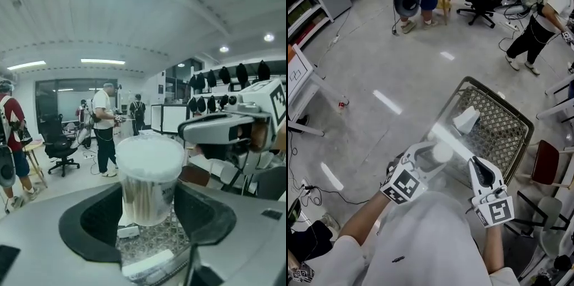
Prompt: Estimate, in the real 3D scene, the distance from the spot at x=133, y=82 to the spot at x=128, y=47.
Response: roughly 2.30 metres

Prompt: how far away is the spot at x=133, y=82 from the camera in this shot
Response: I'd estimate 4.51 metres.

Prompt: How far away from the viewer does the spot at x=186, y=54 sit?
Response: I'd estimate 2.43 metres.

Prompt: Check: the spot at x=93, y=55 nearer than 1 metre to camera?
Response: No

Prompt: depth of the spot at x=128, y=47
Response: Estimated at 2.22 metres.

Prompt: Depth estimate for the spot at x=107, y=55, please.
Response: That's 2.62 metres.

